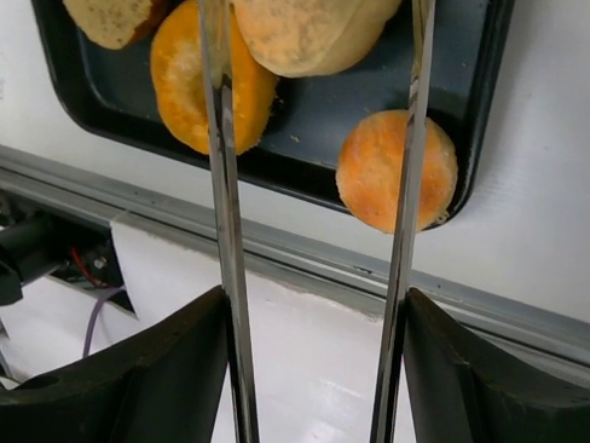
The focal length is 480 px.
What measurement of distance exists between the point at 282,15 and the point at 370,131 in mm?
71

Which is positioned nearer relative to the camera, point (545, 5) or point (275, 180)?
point (545, 5)

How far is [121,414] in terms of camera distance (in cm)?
7.5

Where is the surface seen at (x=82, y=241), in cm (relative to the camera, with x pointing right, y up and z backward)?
(-22.4, -2.1, -51.9)

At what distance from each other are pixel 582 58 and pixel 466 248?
12.1 cm

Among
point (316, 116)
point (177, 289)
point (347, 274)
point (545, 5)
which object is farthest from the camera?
point (177, 289)

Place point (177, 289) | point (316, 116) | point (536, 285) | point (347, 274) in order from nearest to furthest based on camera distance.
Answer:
1. point (536, 285)
2. point (316, 116)
3. point (347, 274)
4. point (177, 289)

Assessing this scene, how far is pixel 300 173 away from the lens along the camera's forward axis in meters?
0.315

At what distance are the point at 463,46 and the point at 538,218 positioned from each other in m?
0.100

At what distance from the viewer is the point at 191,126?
31.6 centimetres

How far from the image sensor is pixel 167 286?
46.8 centimetres

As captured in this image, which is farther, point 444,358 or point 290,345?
point 290,345

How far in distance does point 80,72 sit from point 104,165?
0.086 meters

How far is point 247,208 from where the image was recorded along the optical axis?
37.2 centimetres

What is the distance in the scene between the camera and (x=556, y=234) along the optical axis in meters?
0.246

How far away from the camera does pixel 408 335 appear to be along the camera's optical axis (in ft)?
0.442

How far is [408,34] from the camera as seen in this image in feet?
0.808

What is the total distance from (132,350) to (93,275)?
19.11 inches

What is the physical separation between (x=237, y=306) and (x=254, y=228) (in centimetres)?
24.4

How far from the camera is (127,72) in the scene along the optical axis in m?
0.378

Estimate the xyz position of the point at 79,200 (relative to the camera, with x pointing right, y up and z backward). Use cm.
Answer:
(-21.9, 2.1, -50.1)

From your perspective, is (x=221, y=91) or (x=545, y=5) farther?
(x=545, y=5)

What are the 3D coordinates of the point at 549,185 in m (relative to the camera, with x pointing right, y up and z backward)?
(0.133, 0.019, -0.238)
